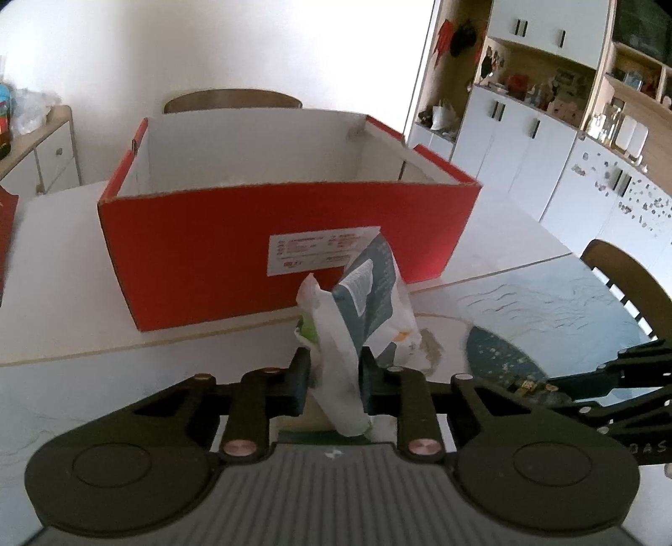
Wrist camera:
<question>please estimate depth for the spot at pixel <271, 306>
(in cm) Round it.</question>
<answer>About 24 cm</answer>
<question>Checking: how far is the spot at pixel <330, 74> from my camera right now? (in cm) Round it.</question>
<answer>About 96 cm</answer>
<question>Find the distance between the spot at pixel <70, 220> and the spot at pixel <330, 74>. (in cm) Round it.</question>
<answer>About 100 cm</answer>
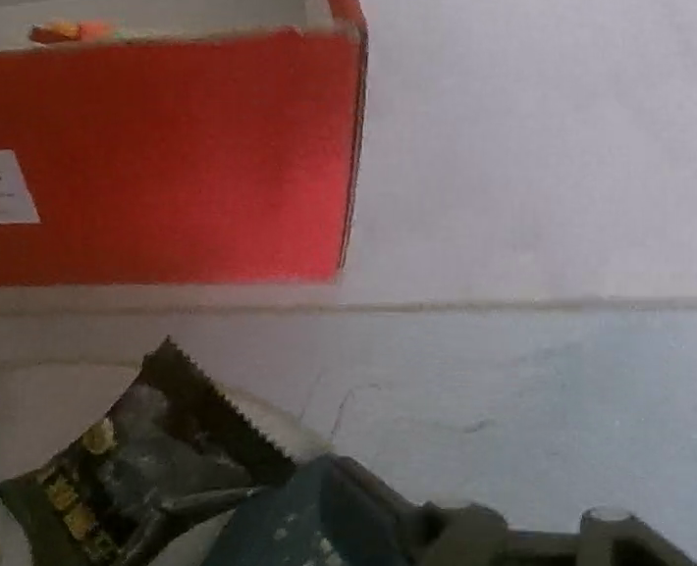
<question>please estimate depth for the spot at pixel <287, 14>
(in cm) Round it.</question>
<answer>About 37 cm</answer>
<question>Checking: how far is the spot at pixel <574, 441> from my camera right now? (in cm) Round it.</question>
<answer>About 24 cm</answer>
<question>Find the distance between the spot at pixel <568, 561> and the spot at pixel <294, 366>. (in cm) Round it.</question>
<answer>About 17 cm</answer>
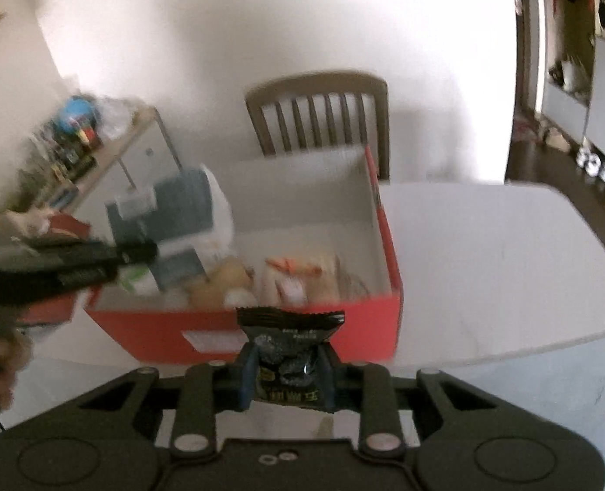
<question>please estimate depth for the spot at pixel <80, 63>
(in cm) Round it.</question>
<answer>About 87 cm</answer>
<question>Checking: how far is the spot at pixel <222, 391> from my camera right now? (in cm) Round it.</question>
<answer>About 9 cm</answer>
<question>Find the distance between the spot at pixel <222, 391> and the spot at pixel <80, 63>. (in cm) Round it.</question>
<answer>About 134 cm</answer>
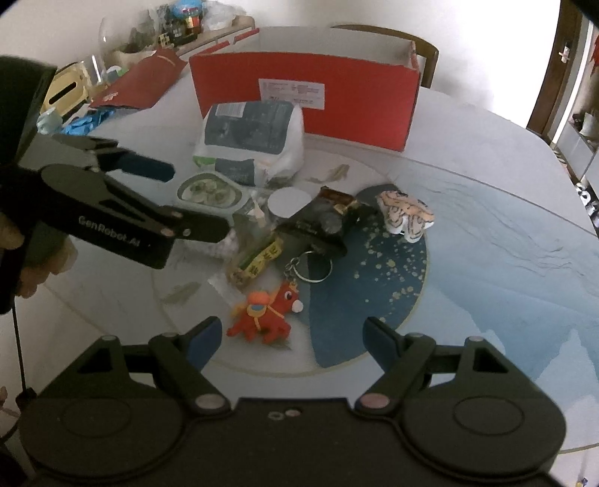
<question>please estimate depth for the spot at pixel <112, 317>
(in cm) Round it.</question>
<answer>About 20 cm</answer>
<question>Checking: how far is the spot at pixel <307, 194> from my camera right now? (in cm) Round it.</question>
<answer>About 25 cm</answer>
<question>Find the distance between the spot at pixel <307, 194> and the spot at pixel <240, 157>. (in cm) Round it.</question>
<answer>About 8 cm</answer>
